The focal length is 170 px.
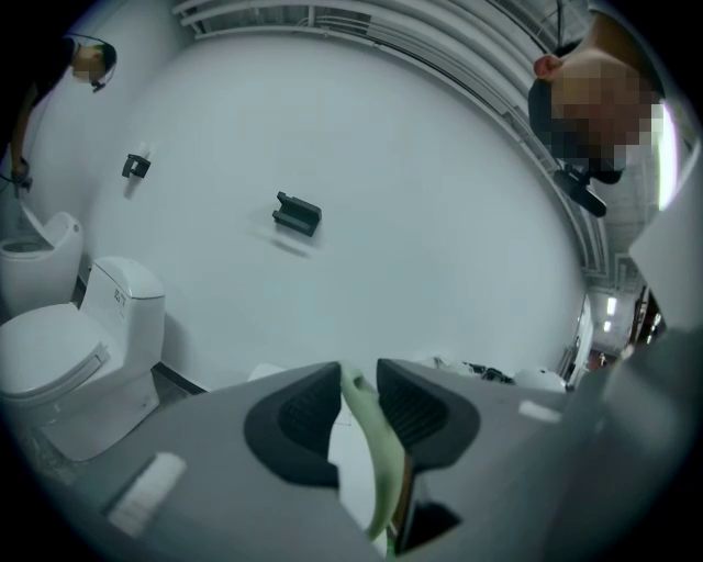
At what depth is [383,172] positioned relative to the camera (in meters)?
0.687

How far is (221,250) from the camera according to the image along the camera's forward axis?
601 millimetres

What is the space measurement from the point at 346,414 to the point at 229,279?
2.325ft

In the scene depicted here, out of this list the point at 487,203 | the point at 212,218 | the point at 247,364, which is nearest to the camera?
the point at 212,218

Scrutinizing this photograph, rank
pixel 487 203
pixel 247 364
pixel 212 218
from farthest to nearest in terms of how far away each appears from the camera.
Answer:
pixel 487 203
pixel 247 364
pixel 212 218

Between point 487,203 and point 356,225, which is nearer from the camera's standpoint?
point 356,225

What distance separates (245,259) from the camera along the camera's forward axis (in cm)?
62.5

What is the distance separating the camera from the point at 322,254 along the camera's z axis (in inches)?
26.66

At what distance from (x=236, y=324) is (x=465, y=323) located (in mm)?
1176

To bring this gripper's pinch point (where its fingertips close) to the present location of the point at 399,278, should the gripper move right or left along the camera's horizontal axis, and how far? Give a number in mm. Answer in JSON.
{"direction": "right", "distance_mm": 197}

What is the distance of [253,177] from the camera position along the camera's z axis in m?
0.595

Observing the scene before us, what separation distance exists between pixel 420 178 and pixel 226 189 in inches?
36.21

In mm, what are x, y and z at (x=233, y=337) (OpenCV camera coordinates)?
(-554, 260, 636)

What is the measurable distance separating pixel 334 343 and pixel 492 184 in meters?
1.357

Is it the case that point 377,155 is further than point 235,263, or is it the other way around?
point 377,155

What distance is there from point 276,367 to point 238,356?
0.255m

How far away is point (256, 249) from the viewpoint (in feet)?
2.068

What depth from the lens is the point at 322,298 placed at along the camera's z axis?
690 millimetres

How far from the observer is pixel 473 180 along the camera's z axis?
30.53 inches

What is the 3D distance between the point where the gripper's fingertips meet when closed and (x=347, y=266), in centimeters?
60.0

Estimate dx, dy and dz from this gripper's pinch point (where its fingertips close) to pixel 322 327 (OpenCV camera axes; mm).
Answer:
(-148, 152, 589)

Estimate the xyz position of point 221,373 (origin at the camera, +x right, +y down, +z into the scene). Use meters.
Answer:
(-0.671, 0.470, 0.634)

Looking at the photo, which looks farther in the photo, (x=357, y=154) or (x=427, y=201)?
(x=427, y=201)

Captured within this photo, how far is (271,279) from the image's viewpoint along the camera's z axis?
650mm

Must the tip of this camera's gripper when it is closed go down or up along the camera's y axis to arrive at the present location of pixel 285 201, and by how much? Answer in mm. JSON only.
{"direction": "up", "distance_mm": 355}

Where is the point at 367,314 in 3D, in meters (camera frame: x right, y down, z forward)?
(0.058, 0.151, 0.727)

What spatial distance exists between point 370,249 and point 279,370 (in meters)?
0.617
